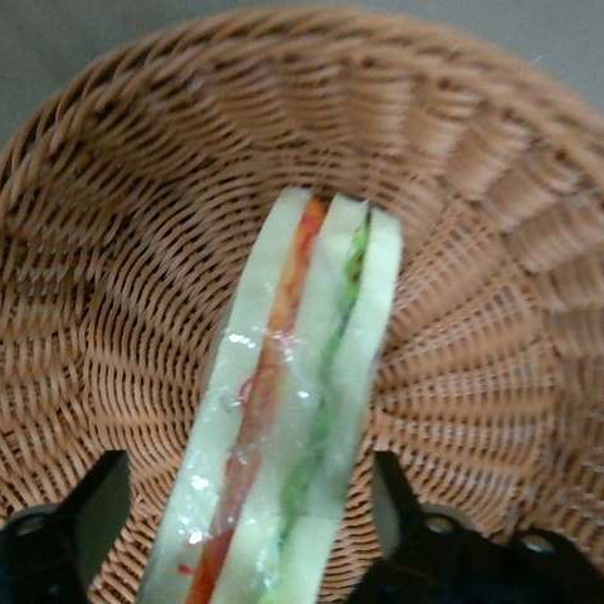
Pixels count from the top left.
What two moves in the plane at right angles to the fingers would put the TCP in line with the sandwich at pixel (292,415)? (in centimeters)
1.3 right, 2.5 up
